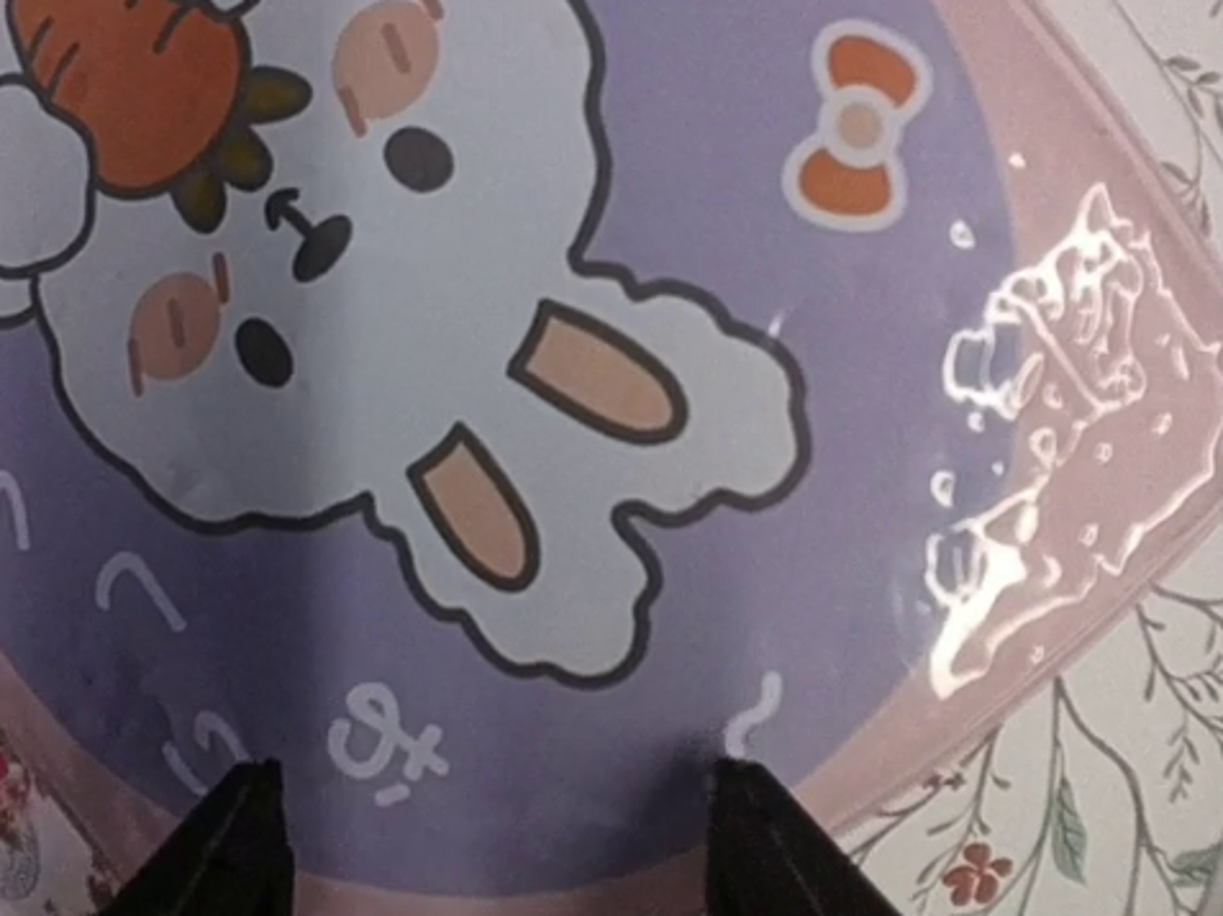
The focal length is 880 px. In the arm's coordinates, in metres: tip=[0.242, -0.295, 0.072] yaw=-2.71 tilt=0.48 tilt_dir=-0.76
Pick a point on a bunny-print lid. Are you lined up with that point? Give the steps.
Bunny-print lid: pixel (511, 311)
Where the gripper would land: (509, 781)
Offset right in the image ≈ 0.000 m
Offset up in the image ≈ 0.058 m
Image right, in the arm's axes = (cos(yaw), sin(yaw)) = (cos(-2.71), sin(-2.71)) = (-0.908, -0.418)
Image up, in the arm's axes = (-sin(yaw), cos(yaw)) = (0.418, -0.908)
Move = offset right × image right + offset up × image up = 0.000 × (-0.908, -0.418) + 0.058 × (0.418, -0.908) = (0.024, -0.053) m
Goal = tip + move = (0.242, -0.295) + (0.024, -0.053) = (0.266, -0.348) m
Length of the move = √(0.024² + (-0.053)²) = 0.058 m
Lined up (within 0.02 m)? 0.058 ≥ 0.02, so no
